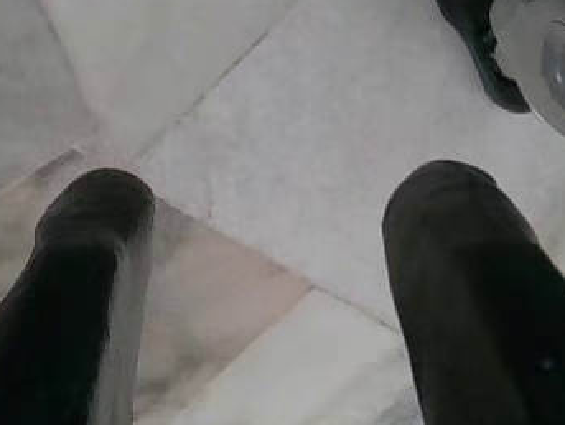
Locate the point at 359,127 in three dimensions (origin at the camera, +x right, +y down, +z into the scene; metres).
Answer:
(0.071, -0.079, 0.615)

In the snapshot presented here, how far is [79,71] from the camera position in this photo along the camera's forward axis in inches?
24.00

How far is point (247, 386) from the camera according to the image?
2.437 ft

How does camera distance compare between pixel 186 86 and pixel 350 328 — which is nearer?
pixel 186 86

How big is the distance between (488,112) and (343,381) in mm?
322

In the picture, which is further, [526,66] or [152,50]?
[152,50]

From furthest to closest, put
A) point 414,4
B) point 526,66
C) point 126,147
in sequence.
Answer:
point 126,147 > point 414,4 > point 526,66

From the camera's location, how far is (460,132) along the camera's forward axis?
2.008ft

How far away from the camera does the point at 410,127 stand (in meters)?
0.613

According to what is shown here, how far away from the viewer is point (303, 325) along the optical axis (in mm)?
704

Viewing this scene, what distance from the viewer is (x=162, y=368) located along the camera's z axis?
2.440 feet

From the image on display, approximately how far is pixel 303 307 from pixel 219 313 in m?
0.090

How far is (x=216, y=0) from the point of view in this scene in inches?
22.71

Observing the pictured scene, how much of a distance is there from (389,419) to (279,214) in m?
0.268

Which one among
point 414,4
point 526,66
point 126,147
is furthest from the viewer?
point 126,147

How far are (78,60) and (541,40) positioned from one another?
0.433 metres

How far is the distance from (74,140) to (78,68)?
7.4 centimetres

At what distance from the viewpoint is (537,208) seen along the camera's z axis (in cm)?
63.3

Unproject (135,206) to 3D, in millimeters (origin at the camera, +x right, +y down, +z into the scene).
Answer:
(-21, -1, 94)

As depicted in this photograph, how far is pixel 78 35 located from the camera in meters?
0.596

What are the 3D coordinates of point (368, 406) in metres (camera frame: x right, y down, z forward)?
(0.092, 0.211, 0.738)

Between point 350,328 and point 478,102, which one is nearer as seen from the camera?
point 478,102

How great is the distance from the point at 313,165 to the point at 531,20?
32.5 centimetres
